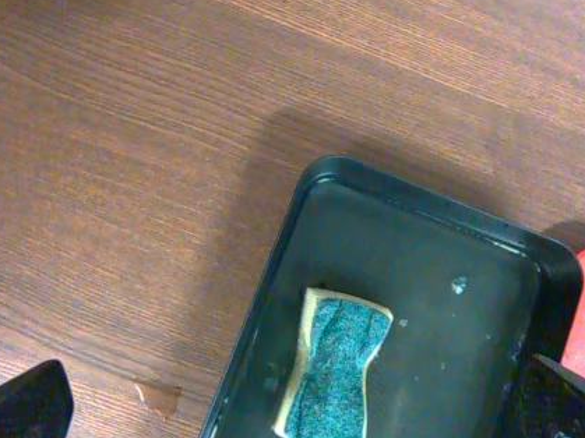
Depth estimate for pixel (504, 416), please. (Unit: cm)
That's 29.8 cm.

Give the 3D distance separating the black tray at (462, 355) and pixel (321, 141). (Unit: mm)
Roughly 177 mm in a straight line.

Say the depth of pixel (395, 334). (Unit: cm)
Maybe 30.6 cm.

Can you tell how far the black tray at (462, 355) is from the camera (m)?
Roughly 0.306 m from the viewpoint.

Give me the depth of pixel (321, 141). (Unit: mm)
326 mm or so.

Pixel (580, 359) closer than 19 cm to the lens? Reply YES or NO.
NO

